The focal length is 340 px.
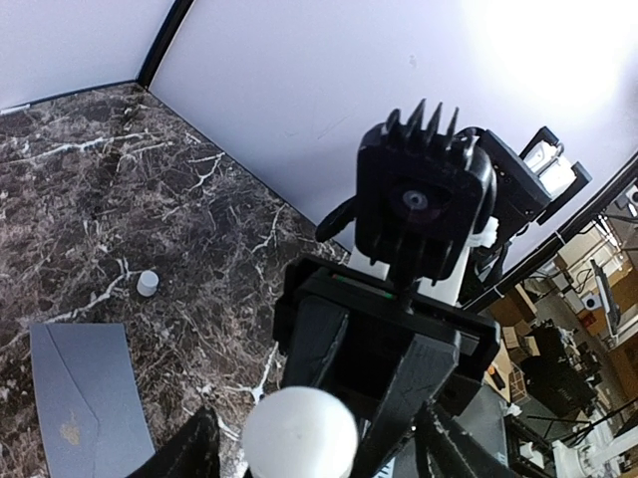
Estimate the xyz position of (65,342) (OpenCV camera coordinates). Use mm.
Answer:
(-253, 105, 279)

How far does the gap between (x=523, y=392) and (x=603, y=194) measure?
2528 mm

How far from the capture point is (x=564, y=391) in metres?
2.688

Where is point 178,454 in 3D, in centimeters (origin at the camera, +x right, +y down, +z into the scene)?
(-3.0, 4.9, 6.4)

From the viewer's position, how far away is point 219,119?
2.492 ft

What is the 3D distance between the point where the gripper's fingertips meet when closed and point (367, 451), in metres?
0.021

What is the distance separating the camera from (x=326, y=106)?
0.682 meters

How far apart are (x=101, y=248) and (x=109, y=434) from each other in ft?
0.757

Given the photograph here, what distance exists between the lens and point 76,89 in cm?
54.8

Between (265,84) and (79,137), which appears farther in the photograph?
(265,84)

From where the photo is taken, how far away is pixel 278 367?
43.7 cm

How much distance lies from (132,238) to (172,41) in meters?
0.561

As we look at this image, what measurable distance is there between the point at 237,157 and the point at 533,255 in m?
0.744

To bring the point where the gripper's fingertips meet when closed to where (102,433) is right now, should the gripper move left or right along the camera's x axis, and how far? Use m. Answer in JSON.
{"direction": "left", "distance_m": 0.199}

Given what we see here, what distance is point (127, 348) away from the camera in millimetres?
325

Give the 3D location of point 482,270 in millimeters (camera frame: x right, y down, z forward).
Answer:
(131, 23, 237)

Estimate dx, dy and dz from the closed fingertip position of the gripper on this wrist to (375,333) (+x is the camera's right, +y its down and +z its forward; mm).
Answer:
(23, -17, 39)

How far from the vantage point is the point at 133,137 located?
21.83 inches

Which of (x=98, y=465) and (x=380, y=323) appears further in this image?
(x=98, y=465)

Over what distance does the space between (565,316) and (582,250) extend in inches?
47.17

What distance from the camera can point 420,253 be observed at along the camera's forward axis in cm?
11.0

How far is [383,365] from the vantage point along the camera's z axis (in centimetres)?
13.5

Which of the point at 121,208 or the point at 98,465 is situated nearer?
the point at 98,465

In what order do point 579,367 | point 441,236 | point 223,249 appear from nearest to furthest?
point 441,236 < point 223,249 < point 579,367

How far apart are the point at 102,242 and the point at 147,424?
0.772 ft

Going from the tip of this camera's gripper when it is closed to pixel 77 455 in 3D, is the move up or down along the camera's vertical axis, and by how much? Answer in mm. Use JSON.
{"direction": "down", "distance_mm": 141}

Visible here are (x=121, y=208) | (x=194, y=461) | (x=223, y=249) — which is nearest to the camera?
(x=194, y=461)
